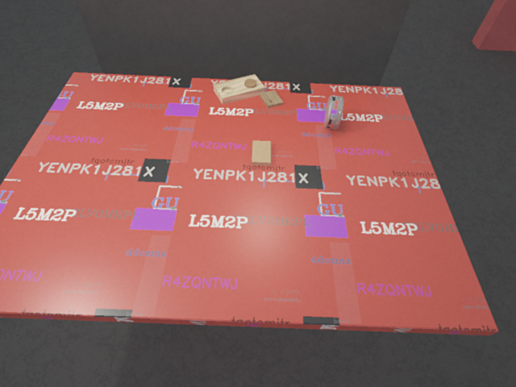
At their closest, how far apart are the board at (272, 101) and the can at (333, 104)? ~0.124 m
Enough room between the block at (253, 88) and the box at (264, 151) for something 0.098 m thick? yes
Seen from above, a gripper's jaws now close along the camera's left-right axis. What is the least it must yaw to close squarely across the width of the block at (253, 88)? ~62 degrees
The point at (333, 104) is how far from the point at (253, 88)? ~0.255 m
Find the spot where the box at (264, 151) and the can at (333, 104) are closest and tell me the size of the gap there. ~0.154 m
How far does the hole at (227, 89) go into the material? ~0.011 m
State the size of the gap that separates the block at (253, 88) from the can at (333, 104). ~0.192 m
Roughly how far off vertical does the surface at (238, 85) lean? ~89 degrees
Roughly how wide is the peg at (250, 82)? ~0.037 m
